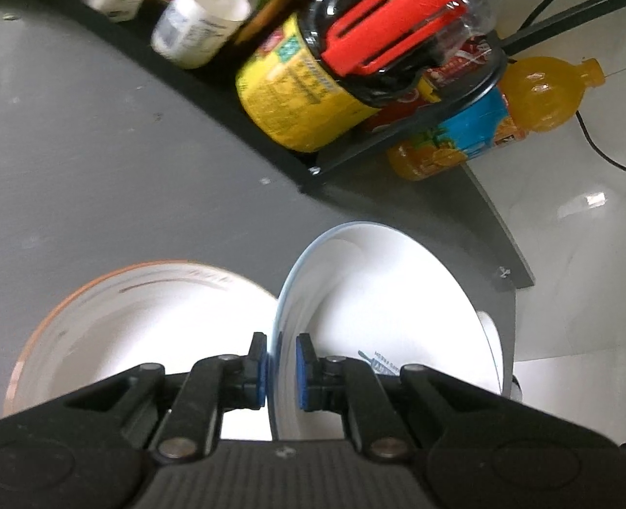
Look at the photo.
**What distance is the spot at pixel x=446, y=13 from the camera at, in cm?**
Roughly 17.5cm

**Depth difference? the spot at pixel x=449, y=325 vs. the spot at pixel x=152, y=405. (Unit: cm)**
Roughly 15.8cm

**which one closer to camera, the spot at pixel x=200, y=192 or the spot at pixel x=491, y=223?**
The spot at pixel x=200, y=192

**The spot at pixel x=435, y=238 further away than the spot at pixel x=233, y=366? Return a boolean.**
True

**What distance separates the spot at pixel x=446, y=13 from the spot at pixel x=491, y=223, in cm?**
Roughly 45.4cm

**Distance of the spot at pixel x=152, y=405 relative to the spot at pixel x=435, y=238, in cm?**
Roughly 44.6cm

